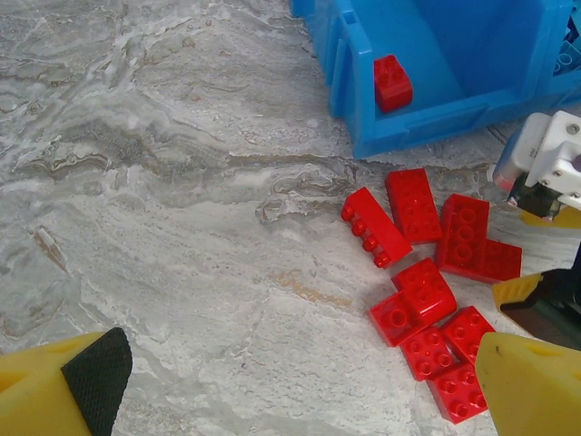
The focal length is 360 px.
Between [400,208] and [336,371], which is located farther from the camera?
[400,208]

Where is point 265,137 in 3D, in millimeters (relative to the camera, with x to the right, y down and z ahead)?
(-28, -78, 344)

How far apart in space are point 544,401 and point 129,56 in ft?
1.43

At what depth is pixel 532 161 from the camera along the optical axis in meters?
0.18

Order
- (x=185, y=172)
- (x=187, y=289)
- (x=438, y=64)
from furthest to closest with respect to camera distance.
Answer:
(x=438, y=64)
(x=185, y=172)
(x=187, y=289)

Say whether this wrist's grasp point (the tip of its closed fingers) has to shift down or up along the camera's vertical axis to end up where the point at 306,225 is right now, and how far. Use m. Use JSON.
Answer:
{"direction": "up", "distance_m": 0.029}

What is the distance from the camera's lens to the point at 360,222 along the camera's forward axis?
0.941 feet

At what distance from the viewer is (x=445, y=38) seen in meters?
0.36

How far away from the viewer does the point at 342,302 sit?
0.29 m

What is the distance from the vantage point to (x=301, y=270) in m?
0.30

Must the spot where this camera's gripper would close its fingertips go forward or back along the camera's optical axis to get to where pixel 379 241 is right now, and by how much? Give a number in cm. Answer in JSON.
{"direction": "forward", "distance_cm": 18.5}

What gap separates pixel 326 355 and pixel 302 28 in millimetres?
335

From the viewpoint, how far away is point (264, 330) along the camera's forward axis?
286 millimetres

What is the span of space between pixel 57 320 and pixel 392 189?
300 millimetres

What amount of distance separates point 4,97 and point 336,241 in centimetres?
36.5

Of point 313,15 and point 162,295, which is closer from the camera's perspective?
point 162,295

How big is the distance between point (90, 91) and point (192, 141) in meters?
0.13

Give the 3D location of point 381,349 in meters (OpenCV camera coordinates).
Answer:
(0.069, 0.103, 0.281)

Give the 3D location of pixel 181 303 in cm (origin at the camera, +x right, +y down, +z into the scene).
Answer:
(-9.4, 7.0, 29.3)

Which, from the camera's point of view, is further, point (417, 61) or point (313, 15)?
point (417, 61)

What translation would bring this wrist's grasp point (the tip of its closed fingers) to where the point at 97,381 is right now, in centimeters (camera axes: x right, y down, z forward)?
(-4.7, 0.2, -1.2)

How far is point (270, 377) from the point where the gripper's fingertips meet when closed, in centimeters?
20.3

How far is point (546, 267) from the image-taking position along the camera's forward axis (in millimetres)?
302

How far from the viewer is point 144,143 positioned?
1.121 feet

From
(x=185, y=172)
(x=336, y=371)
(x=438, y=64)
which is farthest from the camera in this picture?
(x=438, y=64)

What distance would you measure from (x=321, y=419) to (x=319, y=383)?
25mm

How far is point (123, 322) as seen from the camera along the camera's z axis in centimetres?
28.8
